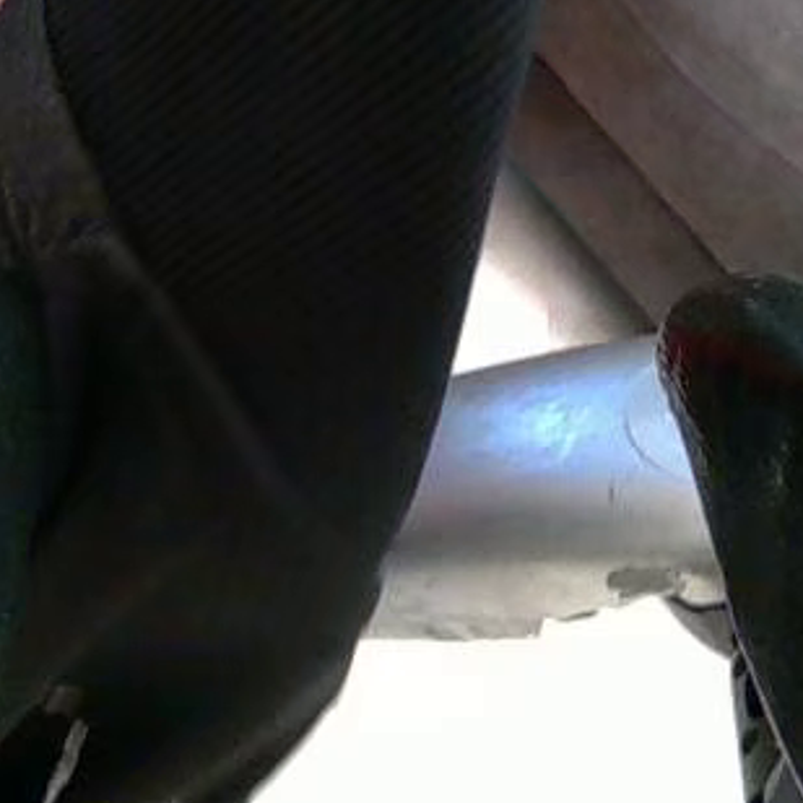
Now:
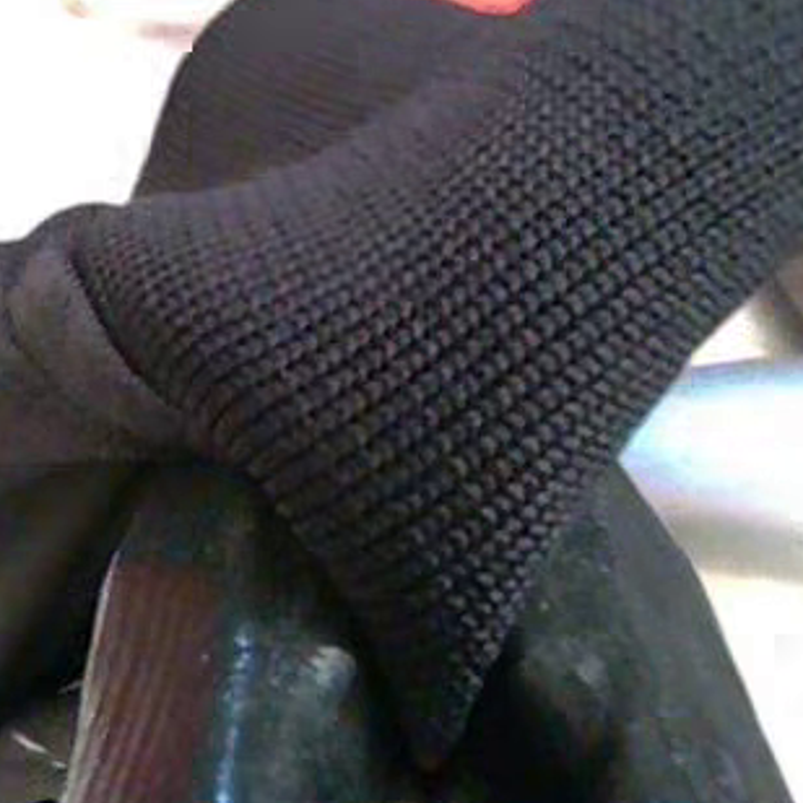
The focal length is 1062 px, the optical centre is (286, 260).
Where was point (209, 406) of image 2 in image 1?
on the gripper
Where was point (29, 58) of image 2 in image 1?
out of view
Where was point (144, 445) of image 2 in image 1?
on the gripper
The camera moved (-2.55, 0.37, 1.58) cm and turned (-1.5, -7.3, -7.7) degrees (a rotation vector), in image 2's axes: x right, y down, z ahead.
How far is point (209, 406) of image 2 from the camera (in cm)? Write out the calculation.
Match in image 1: it moves with the camera, so can't triangulate
Depth ≈ 6.3 cm
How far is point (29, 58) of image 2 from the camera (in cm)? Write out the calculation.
Match in image 1: out of view, so can't triangulate
Depth ≈ 104.7 cm
